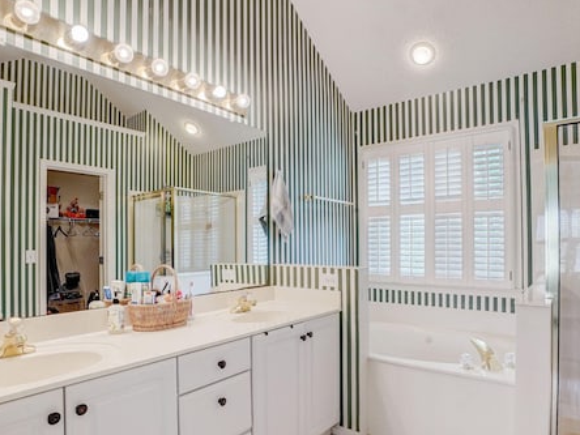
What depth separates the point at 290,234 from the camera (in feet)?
9.55

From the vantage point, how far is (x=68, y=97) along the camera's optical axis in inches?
69.4

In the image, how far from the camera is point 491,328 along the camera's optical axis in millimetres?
2884

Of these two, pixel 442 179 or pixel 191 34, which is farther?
pixel 442 179

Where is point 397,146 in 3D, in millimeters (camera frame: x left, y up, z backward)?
(-980, 631, -3481)

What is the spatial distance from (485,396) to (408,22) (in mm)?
2513

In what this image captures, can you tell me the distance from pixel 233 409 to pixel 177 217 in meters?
1.03

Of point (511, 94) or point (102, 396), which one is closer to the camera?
point (102, 396)

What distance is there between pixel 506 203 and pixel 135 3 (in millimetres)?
2762

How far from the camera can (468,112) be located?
3.10 m

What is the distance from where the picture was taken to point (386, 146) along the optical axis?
11.7 feet

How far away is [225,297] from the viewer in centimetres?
238

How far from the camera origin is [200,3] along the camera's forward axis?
97.2 inches

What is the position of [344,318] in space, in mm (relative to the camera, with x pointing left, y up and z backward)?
(-337, -621, -2341)

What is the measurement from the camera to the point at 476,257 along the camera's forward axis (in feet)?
9.89

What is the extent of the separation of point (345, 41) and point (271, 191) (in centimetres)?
143

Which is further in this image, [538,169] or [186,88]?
[538,169]

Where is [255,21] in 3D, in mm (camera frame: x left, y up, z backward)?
(237, 1383, -2830)

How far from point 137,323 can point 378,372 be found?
1417 millimetres

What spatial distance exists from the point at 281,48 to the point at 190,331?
223cm

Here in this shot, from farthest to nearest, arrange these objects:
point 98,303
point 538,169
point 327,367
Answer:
1. point 538,169
2. point 327,367
3. point 98,303

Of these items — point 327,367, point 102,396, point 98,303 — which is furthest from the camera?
point 327,367

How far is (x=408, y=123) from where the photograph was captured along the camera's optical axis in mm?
3433
